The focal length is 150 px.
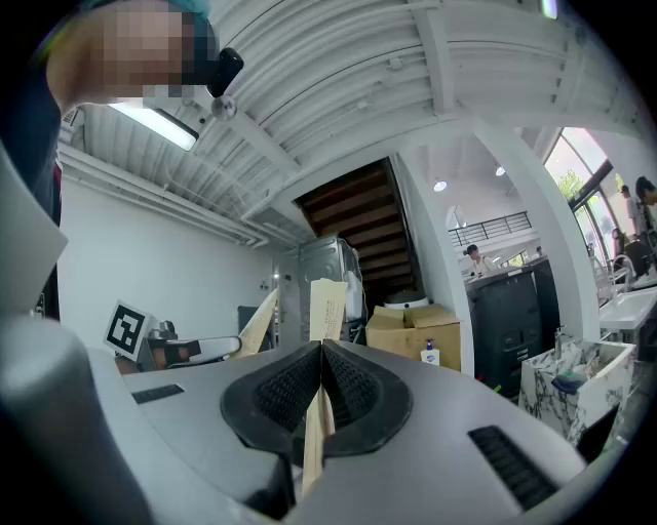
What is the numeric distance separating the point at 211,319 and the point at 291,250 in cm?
193.2

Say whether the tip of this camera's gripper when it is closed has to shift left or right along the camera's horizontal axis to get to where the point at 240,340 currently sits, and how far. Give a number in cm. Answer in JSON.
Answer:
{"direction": "left", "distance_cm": 12.8}

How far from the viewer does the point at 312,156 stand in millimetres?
1475

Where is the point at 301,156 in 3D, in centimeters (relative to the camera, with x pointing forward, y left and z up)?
(150.9, 28.8, 118.0)

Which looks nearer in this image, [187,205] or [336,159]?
[336,159]

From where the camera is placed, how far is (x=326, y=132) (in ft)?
4.19

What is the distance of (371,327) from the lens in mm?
962

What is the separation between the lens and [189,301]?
1.63 meters

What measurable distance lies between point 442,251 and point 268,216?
230.9 centimetres

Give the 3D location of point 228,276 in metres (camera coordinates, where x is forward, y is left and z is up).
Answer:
(2.221, 1.574, -0.219)

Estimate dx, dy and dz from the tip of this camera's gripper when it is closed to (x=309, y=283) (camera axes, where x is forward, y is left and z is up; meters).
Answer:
(1.355, 0.163, -0.147)

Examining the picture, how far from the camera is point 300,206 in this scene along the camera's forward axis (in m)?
2.01

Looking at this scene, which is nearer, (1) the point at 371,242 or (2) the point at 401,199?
(2) the point at 401,199

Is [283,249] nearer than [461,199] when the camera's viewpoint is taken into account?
Yes

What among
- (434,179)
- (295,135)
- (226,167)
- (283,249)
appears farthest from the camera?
(434,179)

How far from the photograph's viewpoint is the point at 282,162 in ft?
4.63

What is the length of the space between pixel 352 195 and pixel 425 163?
155.96 inches

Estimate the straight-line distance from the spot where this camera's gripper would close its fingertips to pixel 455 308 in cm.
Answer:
110.6

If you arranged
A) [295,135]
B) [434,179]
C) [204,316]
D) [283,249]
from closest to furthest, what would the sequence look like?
[295,135] → [204,316] → [283,249] → [434,179]

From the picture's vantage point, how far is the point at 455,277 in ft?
2.78

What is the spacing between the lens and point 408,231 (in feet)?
6.89

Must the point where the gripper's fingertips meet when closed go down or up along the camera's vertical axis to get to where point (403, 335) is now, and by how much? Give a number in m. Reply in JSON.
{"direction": "down", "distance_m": 0.343}

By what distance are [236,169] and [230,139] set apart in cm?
39.6

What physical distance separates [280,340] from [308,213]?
7.583 ft

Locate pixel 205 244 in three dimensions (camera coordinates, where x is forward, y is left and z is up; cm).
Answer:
(200.3, 185.1, 27.6)

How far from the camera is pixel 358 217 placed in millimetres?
2058

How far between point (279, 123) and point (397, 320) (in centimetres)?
206.6
